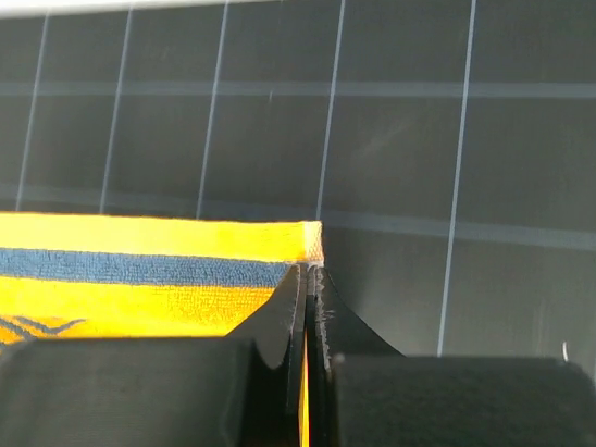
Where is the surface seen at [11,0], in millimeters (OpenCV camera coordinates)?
(-303, -236, 462)

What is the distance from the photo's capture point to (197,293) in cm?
16.1

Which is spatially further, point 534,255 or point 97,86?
point 97,86

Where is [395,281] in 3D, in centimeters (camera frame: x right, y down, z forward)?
(7.4, 4.4, 32.0)

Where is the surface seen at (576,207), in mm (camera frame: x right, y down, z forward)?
(195, -11, 288)

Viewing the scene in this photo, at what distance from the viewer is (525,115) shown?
0.30 metres

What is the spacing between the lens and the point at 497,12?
31.7 centimetres

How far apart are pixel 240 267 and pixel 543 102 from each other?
26.7cm

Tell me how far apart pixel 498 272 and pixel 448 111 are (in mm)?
126

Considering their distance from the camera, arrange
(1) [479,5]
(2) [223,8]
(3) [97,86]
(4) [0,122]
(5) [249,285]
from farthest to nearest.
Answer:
(4) [0,122] → (3) [97,86] → (2) [223,8] → (1) [479,5] → (5) [249,285]

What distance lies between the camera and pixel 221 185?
0.37 meters

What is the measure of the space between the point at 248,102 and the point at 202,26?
9.1 centimetres

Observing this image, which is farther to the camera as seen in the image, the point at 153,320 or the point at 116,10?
the point at 116,10

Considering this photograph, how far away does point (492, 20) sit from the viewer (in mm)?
318

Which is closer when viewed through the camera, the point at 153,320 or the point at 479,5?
the point at 153,320

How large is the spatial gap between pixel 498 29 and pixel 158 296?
309 millimetres

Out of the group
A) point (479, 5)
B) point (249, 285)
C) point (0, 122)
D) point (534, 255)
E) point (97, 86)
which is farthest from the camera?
point (0, 122)

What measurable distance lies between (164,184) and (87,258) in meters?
0.23

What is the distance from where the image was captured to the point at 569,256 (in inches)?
11.28

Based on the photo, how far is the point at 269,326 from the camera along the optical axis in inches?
3.55

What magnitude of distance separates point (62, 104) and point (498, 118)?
0.41m

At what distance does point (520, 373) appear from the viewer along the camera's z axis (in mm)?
32

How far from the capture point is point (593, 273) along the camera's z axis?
0.28 metres
